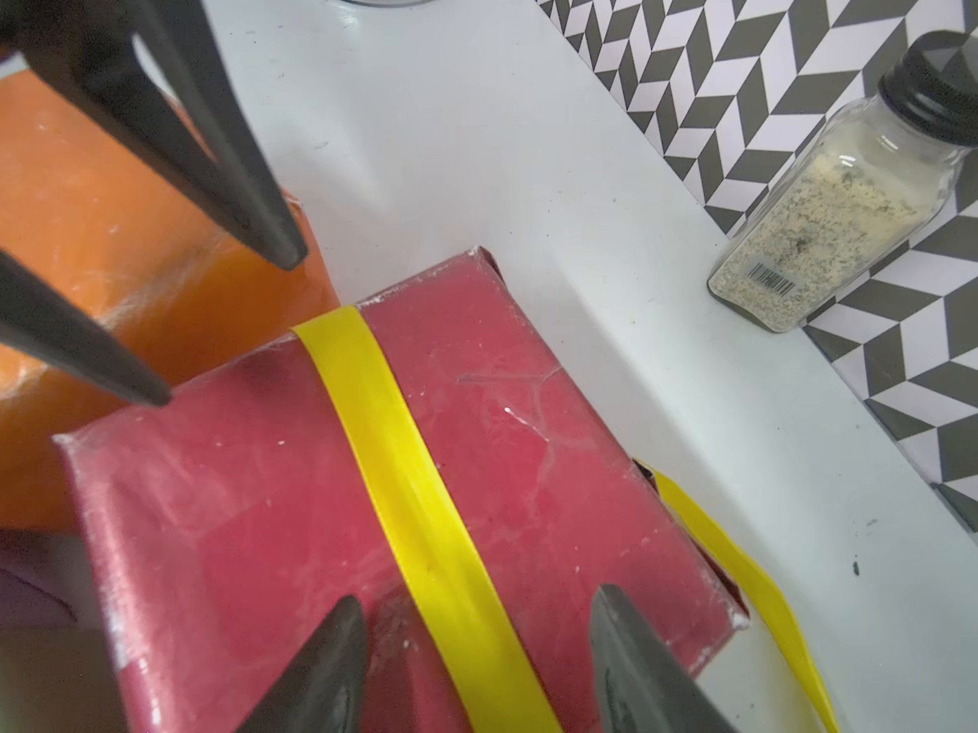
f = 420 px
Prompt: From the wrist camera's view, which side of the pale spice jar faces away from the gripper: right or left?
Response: right

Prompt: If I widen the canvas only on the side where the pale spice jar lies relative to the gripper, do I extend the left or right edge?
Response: right

